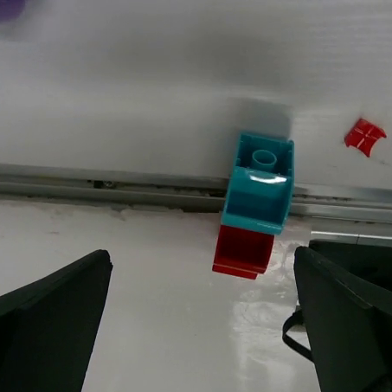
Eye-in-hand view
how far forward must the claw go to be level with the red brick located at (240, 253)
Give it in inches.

1.2 inches

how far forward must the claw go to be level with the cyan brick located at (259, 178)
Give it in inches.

1.8 inches

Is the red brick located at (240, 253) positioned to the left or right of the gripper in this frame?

right

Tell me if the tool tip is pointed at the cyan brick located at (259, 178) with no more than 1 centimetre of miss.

no

